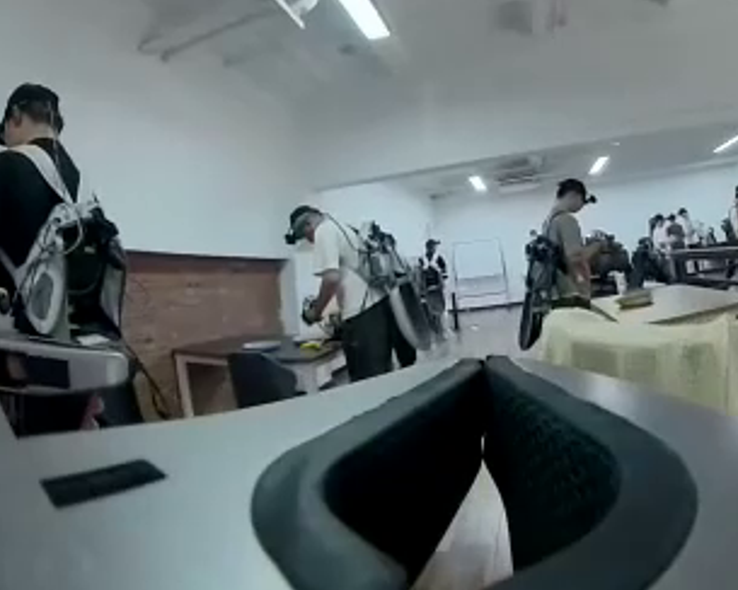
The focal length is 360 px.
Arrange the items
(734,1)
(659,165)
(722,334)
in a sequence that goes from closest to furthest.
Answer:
(722,334) < (734,1) < (659,165)

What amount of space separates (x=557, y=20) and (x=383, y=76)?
1890mm

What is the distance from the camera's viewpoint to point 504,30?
277.6cm

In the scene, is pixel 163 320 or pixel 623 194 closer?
pixel 163 320

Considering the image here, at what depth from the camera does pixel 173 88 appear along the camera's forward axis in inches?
96.50

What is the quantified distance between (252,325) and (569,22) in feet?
13.74

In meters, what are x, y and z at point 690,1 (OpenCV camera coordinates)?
(3.088, -2.804, 1.870)

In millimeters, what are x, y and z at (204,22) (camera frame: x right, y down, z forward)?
(-1191, -1613, 1972)

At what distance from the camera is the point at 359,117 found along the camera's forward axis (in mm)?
3526

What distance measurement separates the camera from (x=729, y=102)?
1951 mm

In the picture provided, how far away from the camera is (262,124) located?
336.1 cm

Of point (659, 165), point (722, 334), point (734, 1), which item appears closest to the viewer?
point (722, 334)

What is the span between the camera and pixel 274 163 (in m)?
3.56

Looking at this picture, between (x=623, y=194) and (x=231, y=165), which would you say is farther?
(x=623, y=194)

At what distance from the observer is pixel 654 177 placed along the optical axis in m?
4.36

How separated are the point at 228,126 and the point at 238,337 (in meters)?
1.73

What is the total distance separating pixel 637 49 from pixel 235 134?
387.9 cm

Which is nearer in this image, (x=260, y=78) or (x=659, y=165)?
(x=260, y=78)

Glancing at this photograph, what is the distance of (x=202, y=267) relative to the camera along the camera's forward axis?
9.781 feet

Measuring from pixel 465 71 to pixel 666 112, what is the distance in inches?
79.92

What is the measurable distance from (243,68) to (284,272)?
1967mm

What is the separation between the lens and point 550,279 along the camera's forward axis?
2.40 metres

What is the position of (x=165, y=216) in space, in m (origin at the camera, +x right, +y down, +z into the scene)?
(-1.447, -0.469, 2.566)
